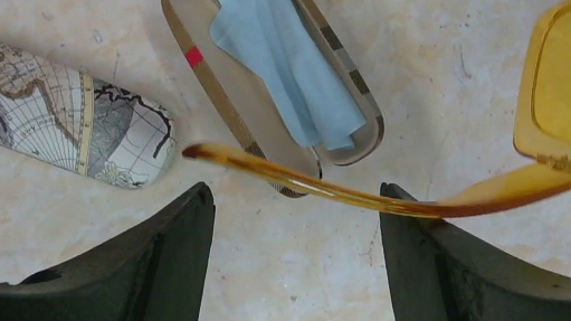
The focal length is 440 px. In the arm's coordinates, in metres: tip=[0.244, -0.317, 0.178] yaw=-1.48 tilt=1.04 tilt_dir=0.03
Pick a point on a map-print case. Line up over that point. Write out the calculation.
Map-print case: pixel (38, 107)
Spot straight below the gripper: (276, 205)
Offset right in the image ≈ -0.146 m
Offset up in the image ≈ 0.057 m
Image right, in the arm's axes = (cos(yaw), sin(yaw)) = (cos(-1.48), sin(-1.48)) = (0.091, -0.996)
Image up, in the arm's axes = (-sin(yaw), cos(yaw)) = (0.996, 0.091)
Move = offset right × image right + offset up × image up = -0.146 × (0.091, -0.996) + 0.057 × (0.996, 0.091) = (0.043, 0.151) m
New position = tip + move = (0.244, -0.317) + (0.043, 0.151) = (0.287, -0.166) m
Distance to move = √(0.043² + 0.151²) = 0.157 m
Lined up to begin with (within 0.02 m)? 0.157 ≥ 0.02, so no
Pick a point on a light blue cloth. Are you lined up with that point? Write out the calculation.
Light blue cloth: pixel (257, 26)
Spot straight below the gripper: (276, 205)
Offset right in the image ≈ -0.016 m
Offset up in the image ≈ 0.124 m
Image right, in the arm's axes = (cos(yaw), sin(yaw)) = (cos(-1.48), sin(-1.48)) = (0.091, -0.996)
Image up, in the arm's axes = (-sin(yaw), cos(yaw)) = (0.996, 0.091)
Move = offset right × image right + offset up × image up = -0.016 × (0.091, -0.996) + 0.124 × (0.996, 0.091) = (0.122, 0.027) m
New position = tip + move = (0.244, -0.317) + (0.122, 0.027) = (0.366, -0.290) m
Distance to move = √(0.122² + 0.027²) = 0.125 m
Lined up (within 0.02 m)? 0.125 ≥ 0.02, so no
